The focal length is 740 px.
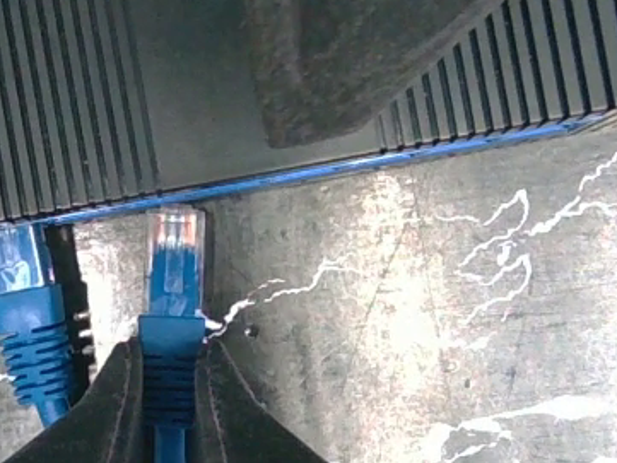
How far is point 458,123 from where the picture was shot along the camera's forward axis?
14.6cm

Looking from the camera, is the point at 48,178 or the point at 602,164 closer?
the point at 48,178

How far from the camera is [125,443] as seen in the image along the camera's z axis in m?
0.089

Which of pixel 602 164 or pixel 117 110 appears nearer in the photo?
pixel 117 110

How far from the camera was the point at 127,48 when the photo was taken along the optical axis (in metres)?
0.143

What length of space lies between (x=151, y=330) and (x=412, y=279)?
0.055 metres

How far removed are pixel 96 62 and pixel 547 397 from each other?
113 millimetres

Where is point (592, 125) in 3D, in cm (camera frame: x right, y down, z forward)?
(5.5, -2.1, 16.1)

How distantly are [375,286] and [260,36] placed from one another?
0.282 feet

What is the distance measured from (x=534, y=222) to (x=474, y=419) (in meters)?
0.042

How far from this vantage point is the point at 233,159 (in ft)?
0.475

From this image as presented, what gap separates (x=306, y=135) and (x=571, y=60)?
76 mm

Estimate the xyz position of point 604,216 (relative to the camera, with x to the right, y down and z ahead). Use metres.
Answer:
(0.058, -0.003, 0.161)

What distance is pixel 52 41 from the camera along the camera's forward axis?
14.2cm

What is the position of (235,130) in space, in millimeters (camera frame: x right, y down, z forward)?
(-15, -20, 145)

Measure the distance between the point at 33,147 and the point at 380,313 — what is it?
0.078m

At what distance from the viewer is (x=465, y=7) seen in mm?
84

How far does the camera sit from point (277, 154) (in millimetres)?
146

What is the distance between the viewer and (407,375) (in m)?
0.156

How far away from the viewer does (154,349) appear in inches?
5.50
